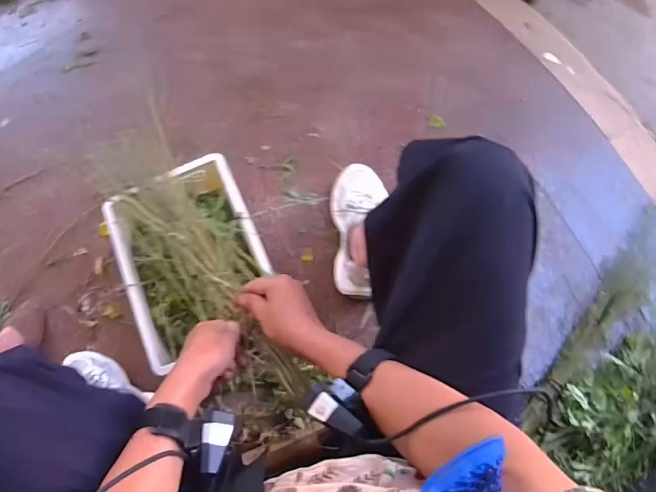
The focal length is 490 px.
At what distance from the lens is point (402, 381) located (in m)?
0.44

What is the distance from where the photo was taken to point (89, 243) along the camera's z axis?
0.93 m

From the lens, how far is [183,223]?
0.70m

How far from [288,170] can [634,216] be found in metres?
0.83

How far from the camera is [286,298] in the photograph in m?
0.54

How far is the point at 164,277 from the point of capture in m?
0.76

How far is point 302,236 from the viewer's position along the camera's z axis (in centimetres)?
95.9

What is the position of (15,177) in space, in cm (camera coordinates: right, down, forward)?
(-73.2, -18.3, 98.4)

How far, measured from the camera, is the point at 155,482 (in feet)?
1.24

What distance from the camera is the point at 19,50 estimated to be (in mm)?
1113

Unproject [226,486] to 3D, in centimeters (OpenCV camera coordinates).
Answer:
(-8.7, 22.1, 40.2)

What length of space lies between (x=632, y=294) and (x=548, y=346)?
25.6 cm

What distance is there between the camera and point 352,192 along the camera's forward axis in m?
0.93

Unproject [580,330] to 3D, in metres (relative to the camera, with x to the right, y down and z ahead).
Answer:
(0.532, 0.154, 0.901)
